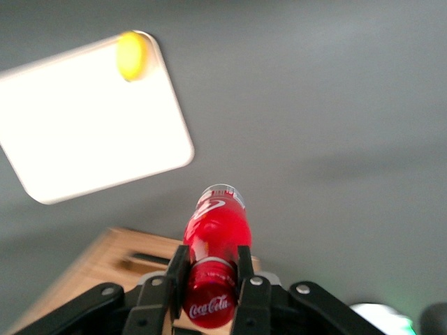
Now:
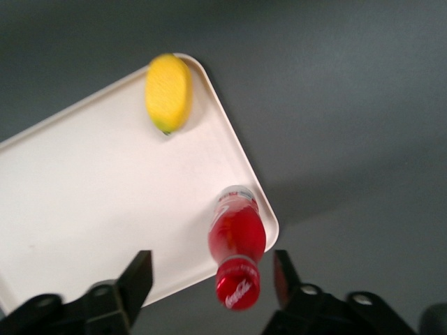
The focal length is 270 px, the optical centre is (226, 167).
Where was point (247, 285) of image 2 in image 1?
moved
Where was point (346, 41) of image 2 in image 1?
[253, 40]
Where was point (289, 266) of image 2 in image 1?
on the gripper
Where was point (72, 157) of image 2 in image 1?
[68, 87]
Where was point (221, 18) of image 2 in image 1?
[174, 11]
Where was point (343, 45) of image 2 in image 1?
[251, 42]
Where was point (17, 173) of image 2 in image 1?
[31, 92]
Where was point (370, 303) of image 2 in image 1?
on the gripper
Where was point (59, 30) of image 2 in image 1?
out of view
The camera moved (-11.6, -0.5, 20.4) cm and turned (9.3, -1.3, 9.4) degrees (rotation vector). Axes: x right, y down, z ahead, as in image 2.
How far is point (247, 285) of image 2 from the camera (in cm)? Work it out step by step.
Same point in image 1: it moved, so can't triangulate
Depth ≈ 16.0 cm
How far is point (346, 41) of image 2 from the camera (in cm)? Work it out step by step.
Same point in image 1: (253, 40)
Lens distortion: small
Without the rotation = (253, 40) rotated by (-9.3, 1.3, -9.4) degrees = (241, 87)
Parallax in x = 241 − 346 = -105 px
Pixels from centre = 241 − 226 = 15 px
Depth = (focal length × move right − pixels from centre × move ahead) ÷ parallax = (270 × (-11.6) − 15 × 20.4) ÷ (-105) = (-3132 − 306) ÷ (-105) = -3438 ÷ (-105) = 32.7 cm
